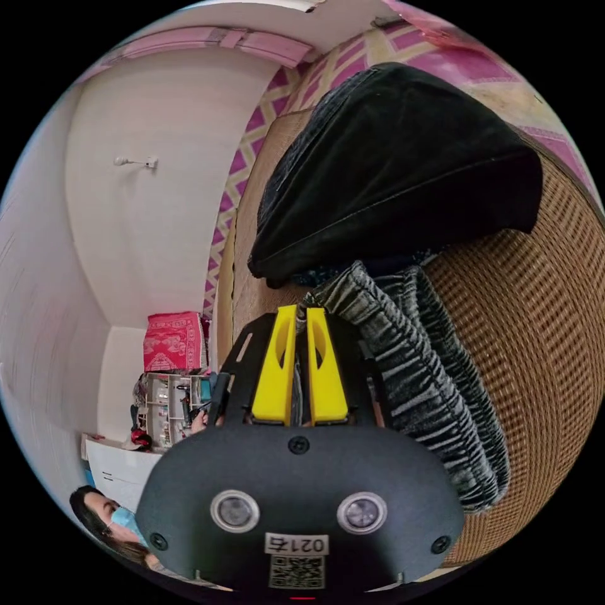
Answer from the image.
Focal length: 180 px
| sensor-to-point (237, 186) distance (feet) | 4.3 |
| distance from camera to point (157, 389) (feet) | 6.6 |
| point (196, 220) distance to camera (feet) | 4.8 |
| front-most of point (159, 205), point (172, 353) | point (159, 205) |
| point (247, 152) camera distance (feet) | 3.6 |
